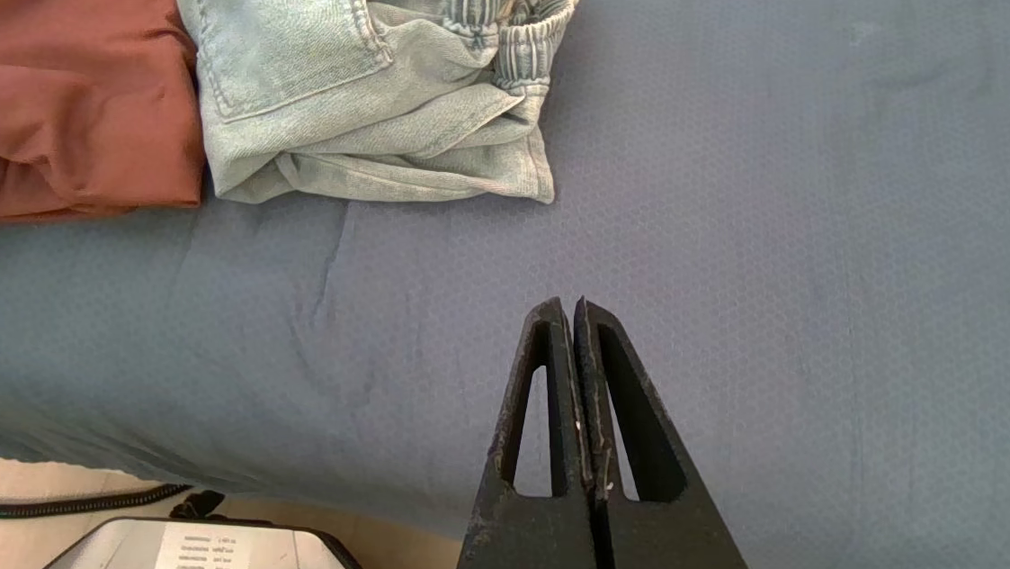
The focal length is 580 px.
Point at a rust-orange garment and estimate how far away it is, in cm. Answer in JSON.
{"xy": [71, 126], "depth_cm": 44.6}
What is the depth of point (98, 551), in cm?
88.3
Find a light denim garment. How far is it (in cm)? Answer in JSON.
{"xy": [375, 96], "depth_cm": 42.6}
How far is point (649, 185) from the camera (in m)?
0.53
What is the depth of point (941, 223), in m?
0.53
